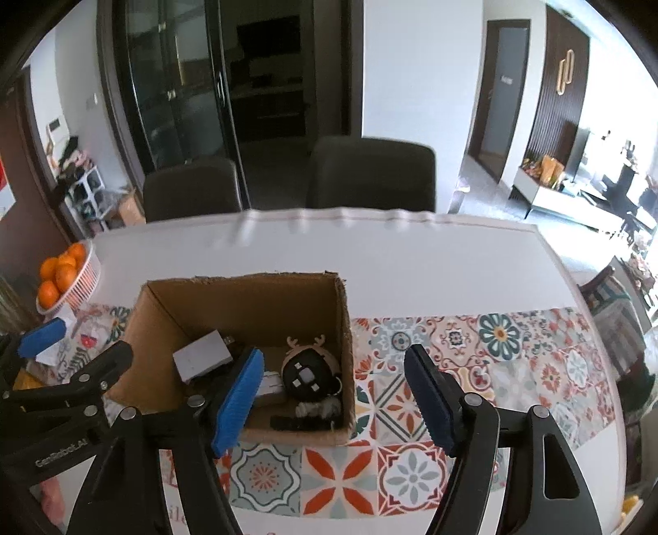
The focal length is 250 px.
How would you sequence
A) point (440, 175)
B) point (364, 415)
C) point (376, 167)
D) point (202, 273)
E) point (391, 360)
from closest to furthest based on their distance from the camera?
point (364, 415) < point (391, 360) < point (202, 273) < point (376, 167) < point (440, 175)

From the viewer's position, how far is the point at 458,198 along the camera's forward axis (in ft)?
5.501

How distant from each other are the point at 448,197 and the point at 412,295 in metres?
1.315

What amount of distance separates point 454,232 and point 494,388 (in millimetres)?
358

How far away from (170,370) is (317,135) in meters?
1.523

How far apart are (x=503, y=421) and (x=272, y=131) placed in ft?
11.450

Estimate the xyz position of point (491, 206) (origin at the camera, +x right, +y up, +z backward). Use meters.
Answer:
(1.507, 0.730, -1.997)

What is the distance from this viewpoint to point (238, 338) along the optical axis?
330mm

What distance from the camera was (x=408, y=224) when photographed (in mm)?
545

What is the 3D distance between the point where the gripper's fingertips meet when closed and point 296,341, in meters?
0.196

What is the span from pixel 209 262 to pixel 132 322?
0.283 metres

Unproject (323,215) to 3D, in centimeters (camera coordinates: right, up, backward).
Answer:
(-2.0, 15.5, -56.6)

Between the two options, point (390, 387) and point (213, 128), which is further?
point (213, 128)

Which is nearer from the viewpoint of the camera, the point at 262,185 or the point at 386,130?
the point at 386,130

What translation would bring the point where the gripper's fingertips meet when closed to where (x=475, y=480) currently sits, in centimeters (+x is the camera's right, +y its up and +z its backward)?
(3.7, -1.7, 8.5)

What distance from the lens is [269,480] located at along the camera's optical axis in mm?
235

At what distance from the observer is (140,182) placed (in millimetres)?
1307

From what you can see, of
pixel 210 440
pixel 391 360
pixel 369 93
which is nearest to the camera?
pixel 210 440

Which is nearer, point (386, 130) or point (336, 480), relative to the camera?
point (336, 480)

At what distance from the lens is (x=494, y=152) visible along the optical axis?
2543 mm

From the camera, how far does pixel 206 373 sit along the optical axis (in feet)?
0.932

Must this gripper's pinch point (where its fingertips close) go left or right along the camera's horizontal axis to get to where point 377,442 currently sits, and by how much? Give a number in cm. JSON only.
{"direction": "right", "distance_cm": 5.5}

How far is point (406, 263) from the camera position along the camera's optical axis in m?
0.465

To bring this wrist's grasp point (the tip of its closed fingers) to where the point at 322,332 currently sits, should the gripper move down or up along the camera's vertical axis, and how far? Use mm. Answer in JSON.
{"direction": "down", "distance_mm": 25}

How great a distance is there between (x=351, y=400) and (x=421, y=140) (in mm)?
1394

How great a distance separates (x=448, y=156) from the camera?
3.988 feet

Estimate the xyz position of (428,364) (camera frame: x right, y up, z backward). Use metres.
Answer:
(0.042, -0.036, -0.102)
